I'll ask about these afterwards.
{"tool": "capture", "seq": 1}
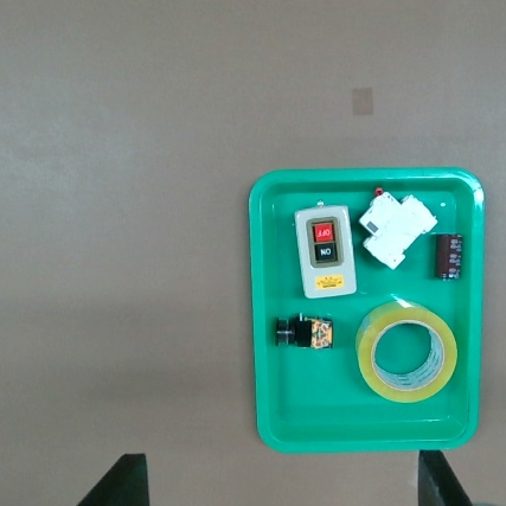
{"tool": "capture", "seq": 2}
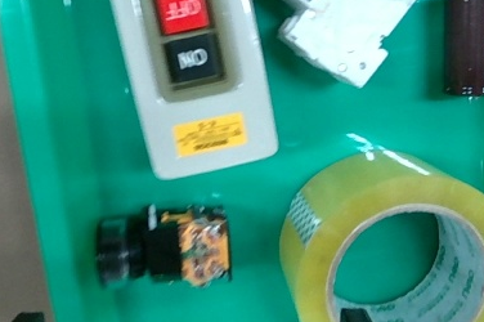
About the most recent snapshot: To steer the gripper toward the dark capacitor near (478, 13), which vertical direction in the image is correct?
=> up
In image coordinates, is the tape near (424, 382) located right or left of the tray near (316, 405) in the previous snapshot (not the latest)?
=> right
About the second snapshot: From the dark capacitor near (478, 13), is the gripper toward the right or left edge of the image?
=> left
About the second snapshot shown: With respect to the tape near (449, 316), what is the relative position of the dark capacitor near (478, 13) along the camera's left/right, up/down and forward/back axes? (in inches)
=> right 0.2 / up 6.0 / back 0.8
